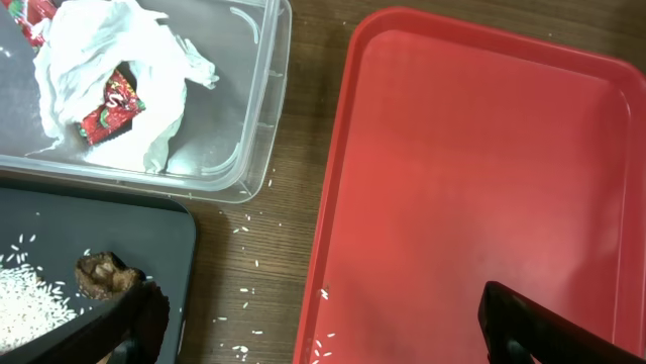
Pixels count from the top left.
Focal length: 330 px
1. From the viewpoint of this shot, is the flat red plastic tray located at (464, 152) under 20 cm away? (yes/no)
No.
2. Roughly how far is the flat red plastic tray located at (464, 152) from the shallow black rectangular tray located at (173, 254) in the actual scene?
26.6 cm.
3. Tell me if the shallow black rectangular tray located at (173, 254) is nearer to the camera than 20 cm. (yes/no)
No.
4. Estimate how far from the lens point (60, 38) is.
23.0 cm.
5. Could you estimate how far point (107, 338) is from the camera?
7.1 cm.
